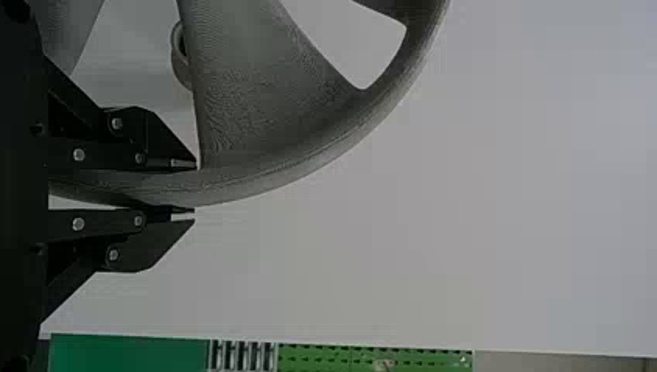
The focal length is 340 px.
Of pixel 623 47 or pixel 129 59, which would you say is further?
pixel 623 47

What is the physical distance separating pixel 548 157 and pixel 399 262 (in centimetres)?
22.7

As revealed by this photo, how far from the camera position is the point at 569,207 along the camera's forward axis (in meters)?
0.416

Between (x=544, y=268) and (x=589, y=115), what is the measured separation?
199 mm

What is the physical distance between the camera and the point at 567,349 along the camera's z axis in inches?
16.59

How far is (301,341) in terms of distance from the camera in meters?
0.391

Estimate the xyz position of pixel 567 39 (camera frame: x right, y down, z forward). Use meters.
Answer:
(0.294, -0.180, 0.409)

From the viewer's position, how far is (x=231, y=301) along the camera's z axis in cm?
38.3

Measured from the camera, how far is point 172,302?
377mm

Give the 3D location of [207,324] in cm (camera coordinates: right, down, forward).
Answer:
(-13.8, 15.9, 38.1)

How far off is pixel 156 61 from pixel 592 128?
526mm

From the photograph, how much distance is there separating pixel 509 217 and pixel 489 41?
0.703ft

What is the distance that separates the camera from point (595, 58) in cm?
41.2

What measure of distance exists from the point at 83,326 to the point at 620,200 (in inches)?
26.04

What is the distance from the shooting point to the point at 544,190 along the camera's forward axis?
41.2 centimetres

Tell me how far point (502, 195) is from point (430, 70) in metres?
0.174

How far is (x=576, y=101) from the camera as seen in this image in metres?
0.412

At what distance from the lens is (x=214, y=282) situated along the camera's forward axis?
38.1 centimetres

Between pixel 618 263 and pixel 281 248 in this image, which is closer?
pixel 281 248

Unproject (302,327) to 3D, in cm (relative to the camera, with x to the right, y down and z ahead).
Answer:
(-3.0, 16.6, 39.1)

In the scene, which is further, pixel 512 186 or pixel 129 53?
pixel 512 186
